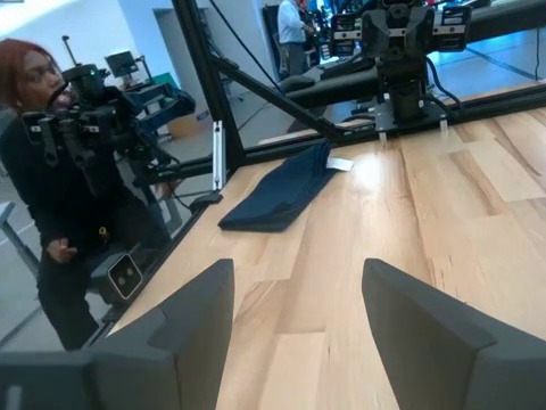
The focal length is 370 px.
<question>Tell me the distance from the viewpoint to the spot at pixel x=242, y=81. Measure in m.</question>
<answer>approx. 0.740 meters</answer>
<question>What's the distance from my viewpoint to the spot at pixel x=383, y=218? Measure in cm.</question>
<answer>approx. 45.9 centimeters</answer>
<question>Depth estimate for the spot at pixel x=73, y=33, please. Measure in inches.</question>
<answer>approx. 190.2 inches</answer>
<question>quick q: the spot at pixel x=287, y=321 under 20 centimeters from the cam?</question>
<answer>no</answer>
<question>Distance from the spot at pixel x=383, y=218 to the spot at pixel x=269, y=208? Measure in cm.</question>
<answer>approx. 16.2 centimeters</answer>
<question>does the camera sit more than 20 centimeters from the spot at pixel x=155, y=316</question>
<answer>no</answer>
